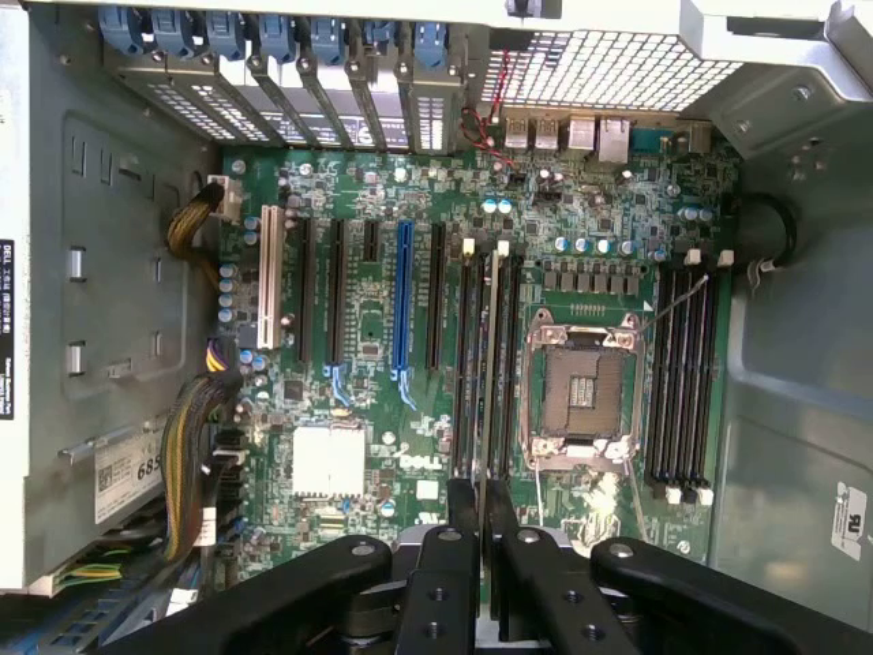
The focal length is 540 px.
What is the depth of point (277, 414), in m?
0.339
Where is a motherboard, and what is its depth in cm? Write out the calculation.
Pixel: (434, 319)
Opposite edges: (237, 365), (726, 342)
Size in pixels = sqrt((726 - 237)^2 + (365 - 342)^2) = 490 px
Real size: about 30.8 cm
Depth = focal length * real size / size in pixels = 540 * 30.8 / 490 = 33.9 cm
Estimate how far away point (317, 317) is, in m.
0.336
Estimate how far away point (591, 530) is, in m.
0.345
